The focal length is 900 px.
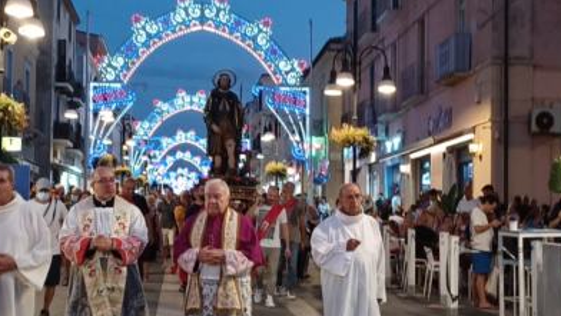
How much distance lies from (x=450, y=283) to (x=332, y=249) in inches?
182

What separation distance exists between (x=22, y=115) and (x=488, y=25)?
12306mm

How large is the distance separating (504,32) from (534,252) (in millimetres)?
12922

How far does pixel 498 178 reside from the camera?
2238 cm

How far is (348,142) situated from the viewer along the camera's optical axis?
82.0 feet

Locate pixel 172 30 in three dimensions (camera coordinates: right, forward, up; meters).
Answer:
(-4.60, 38.64, 5.41)

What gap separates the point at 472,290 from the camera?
14386mm

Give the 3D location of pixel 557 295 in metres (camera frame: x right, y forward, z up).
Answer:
(3.07, 9.98, -1.53)

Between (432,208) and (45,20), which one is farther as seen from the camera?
(45,20)

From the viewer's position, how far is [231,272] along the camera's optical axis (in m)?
7.24

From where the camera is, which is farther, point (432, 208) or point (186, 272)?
point (432, 208)

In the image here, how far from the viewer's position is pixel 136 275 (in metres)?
7.39

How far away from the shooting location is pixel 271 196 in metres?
16.0

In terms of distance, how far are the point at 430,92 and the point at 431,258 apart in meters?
14.2

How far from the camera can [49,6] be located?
46.2 metres

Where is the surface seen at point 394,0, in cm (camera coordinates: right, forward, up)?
(410, 3275, 566)

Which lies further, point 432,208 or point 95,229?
point 432,208

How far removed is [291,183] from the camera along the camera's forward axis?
15.7m

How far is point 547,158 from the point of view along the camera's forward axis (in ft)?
74.1

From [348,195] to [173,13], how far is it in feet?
104

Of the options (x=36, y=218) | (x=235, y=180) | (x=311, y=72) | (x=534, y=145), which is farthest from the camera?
(x=311, y=72)

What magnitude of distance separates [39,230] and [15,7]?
25.0 ft

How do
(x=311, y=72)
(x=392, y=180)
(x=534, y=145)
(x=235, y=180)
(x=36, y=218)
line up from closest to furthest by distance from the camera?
1. (x=36, y=218)
2. (x=235, y=180)
3. (x=534, y=145)
4. (x=392, y=180)
5. (x=311, y=72)
